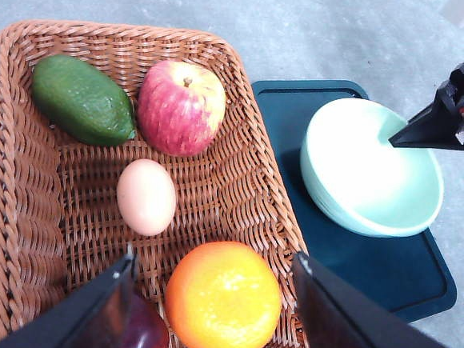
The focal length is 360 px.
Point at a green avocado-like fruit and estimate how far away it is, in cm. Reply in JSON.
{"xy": [81, 98], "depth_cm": 26.5}
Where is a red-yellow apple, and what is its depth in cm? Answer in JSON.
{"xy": [182, 96], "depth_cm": 26.9}
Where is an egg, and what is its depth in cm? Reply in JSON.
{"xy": [146, 192], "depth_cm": 26.2}
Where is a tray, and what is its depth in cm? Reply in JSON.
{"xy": [402, 273], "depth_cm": 36.2}
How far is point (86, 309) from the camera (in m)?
0.089
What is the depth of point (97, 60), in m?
0.312
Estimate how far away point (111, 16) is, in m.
0.391
